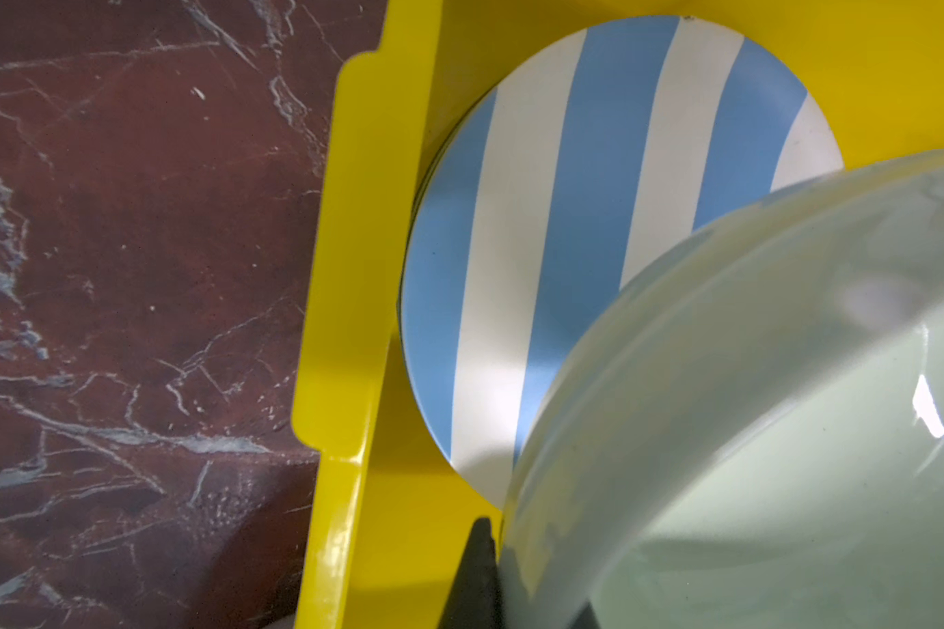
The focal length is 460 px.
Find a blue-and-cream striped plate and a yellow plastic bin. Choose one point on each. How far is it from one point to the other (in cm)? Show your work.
Blue-and-cream striped plate: pixel (651, 123), depth ≈ 17.9 cm
Yellow plastic bin: pixel (934, 52), depth ≈ 18.1 cm
Gap in the image plane ≈ 11.5 cm
Depth gap = 18.1 - 17.9 = 0.2 cm
Straight-line distance = √(gap in the image plane² + depth gap²) = √(11.5² + 0.2²) = 11.5 cm
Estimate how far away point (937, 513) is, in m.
0.129
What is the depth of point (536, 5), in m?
0.199
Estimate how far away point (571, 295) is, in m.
0.186
